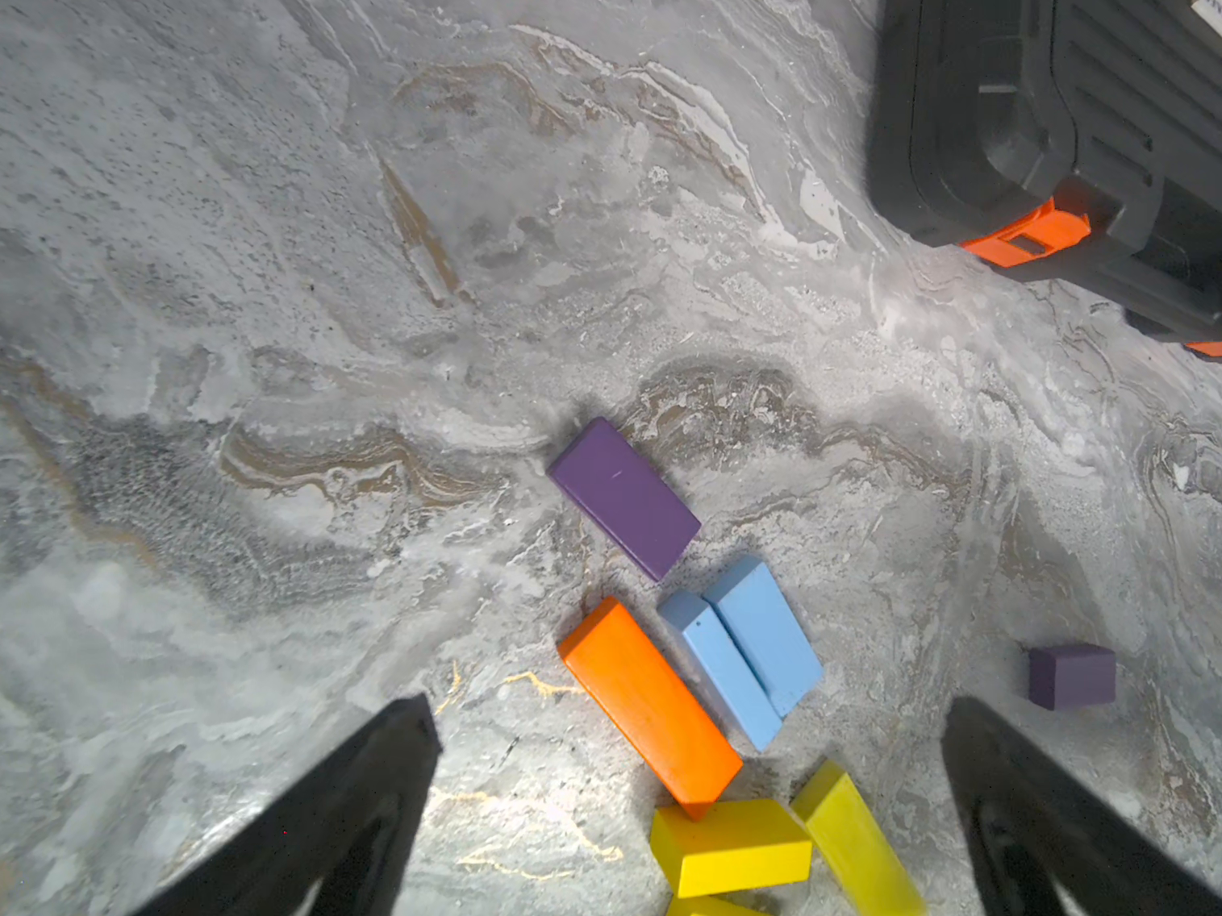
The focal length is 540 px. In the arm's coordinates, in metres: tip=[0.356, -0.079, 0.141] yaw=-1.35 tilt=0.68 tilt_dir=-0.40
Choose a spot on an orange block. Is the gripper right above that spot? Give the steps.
Orange block: at (622, 671)
Where the gripper would land: (547, 586)
Offset right in the image ~ 0.026 m
Offset up in the image ~ -0.030 m
Image right, in the arm's axes = (cos(yaw), sin(yaw)) = (cos(-1.35), sin(-1.35)) = (0.219, -0.976)
Image up, in the arm's axes = (-sin(yaw), cos(yaw)) = (0.976, 0.219)
Move = offset right * image right + offset up * image up = 0.026 * (0.219, -0.976) + (-0.030) * (0.976, 0.219) = (-0.024, -0.032) m
Goal = tip + move = (0.356, -0.079) + (-0.024, -0.032) = (0.332, -0.111) m
Length of the move = sqrt((-0.024)**2 + (-0.032)**2) = 0.040 m
Lined up (within 0.02 m)? 0.040 >= 0.02, so no
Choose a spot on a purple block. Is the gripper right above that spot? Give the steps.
Purple block: at (600, 473)
Where the gripper would land: (547, 586)
Offset right in the image ~ 0.016 m
Offset up in the image ~ 0.040 m
Image right, in the arm's axes = (cos(yaw), sin(yaw)) = (cos(-1.35), sin(-1.35)) = (0.219, -0.976)
Image up, in the arm's axes = (-sin(yaw), cos(yaw)) = (0.976, 0.219)
Move = offset right * image right + offset up * image up = 0.016 * (0.219, -0.976) + 0.040 * (0.976, 0.219) = (0.043, -0.007) m
Goal = tip + move = (0.356, -0.079) + (0.043, -0.007) = (0.399, -0.086) m
Length of the move = sqrt(0.043**2 + (-0.007)**2) = 0.044 m
Lined up (within 0.02 m)? 0.044 >= 0.02, so no
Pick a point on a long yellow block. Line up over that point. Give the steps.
Long yellow block: at (832, 809)
Where the gripper would land: (547, 586)
Offset right in the image ~ 0.126 m
Offset up in the image ~ -0.103 m
Image right, in the arm's axes = (cos(yaw), sin(yaw)) = (cos(-1.35), sin(-1.35)) = (0.219, -0.976)
Image up, in the arm's axes = (-sin(yaw), cos(yaw)) = (0.976, 0.219)
Move = offset right * image right + offset up * image up = 0.126 * (0.219, -0.976) + (-0.103) * (0.976, 0.219) = (-0.073, -0.146) m
Goal = tip + move = (0.356, -0.079) + (-0.073, -0.146) = (0.283, -0.225) m
Length of the move = sqrt((-0.073)**2 + (-0.146)**2) = 0.163 m
Lined up before moving (within 0.02 m)? 0.163 >= 0.02, so no
